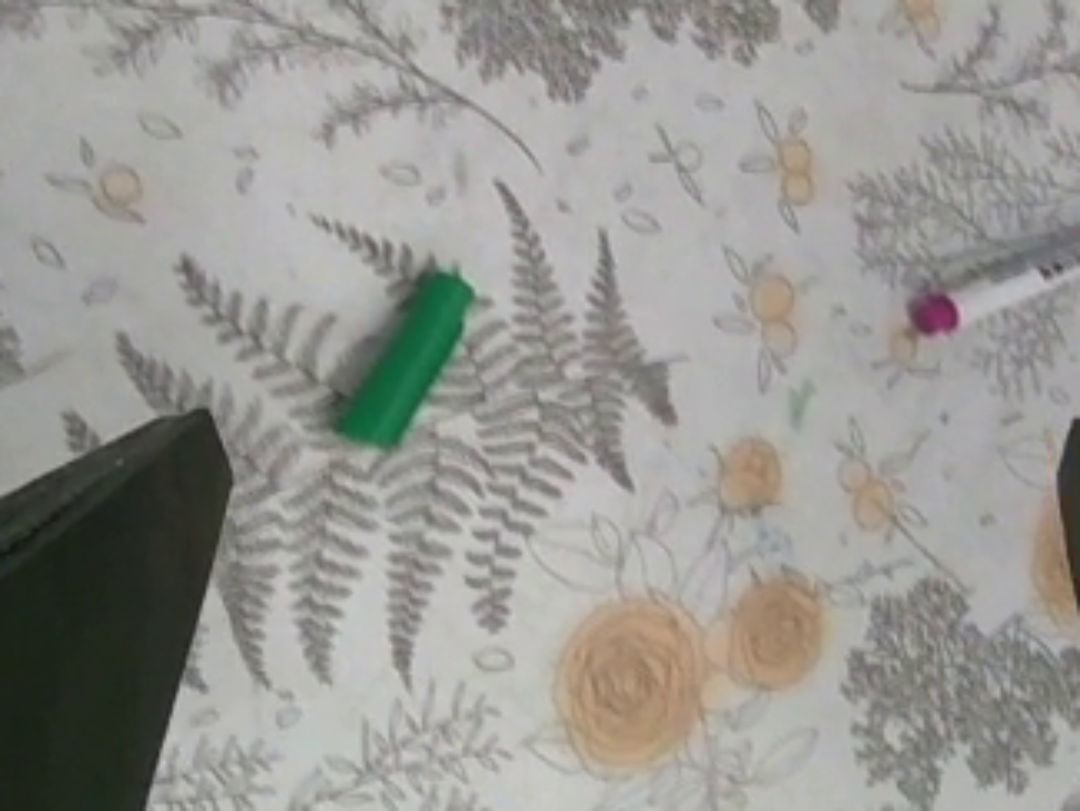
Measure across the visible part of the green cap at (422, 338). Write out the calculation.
Real span ≈ 4.1 cm
Edges: (359, 444), (460, 276)
Apparent span = √((460 − 359)² + (444 − 276)²) = 196 px
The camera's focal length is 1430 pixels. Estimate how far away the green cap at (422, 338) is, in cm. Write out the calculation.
Depth = focal length × real span ÷ apparent span = 1430 × 4.1 ÷ 196 = 29.9 cm
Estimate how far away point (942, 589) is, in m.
0.379
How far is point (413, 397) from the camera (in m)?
0.301
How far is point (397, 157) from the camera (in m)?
0.312
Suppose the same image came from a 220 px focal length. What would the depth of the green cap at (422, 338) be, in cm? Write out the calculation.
Depth = focal length × real span ÷ apparent span = 220 × 4.1 ÷ 196 = 4.6 cm
